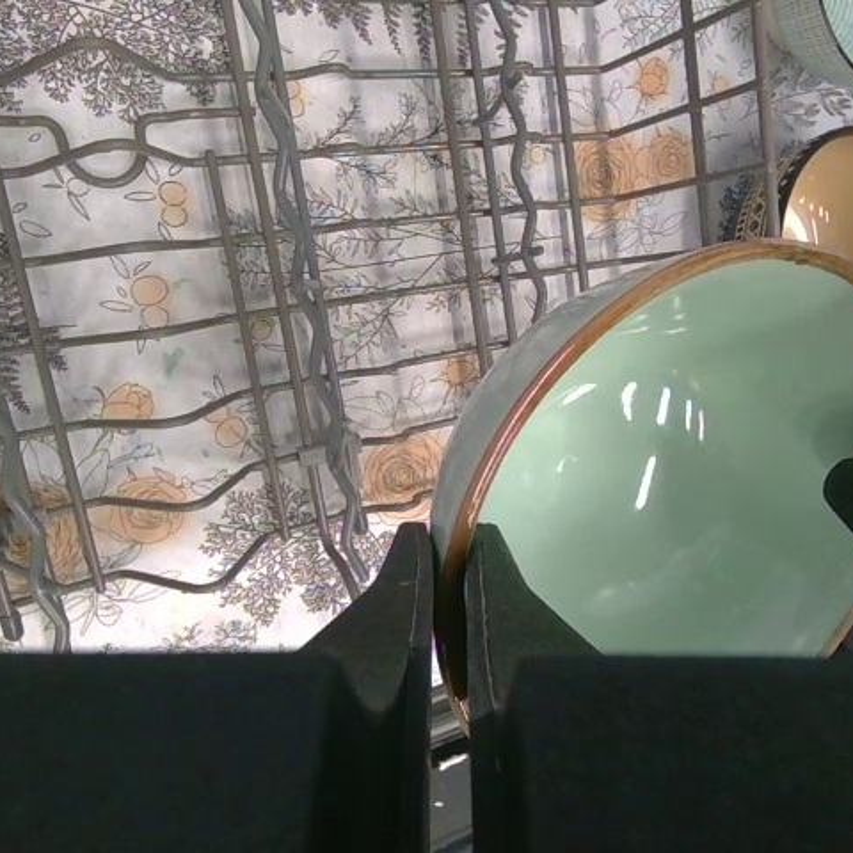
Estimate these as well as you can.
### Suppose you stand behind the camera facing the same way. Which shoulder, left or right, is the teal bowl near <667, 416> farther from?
left

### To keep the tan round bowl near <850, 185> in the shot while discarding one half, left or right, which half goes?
left

